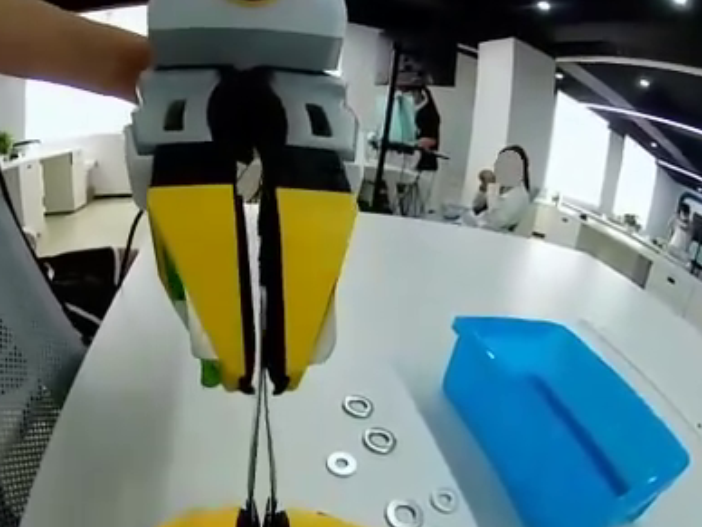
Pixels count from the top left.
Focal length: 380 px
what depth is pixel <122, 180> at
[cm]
Approximately 374.5 centimetres.

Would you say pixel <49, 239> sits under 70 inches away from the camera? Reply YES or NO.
NO.

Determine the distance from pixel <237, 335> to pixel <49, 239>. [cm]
approx 337.2 centimetres

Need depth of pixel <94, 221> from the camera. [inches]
The camera is 115.8 inches from pixel <94, 221>.

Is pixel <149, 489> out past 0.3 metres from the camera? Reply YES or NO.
NO.

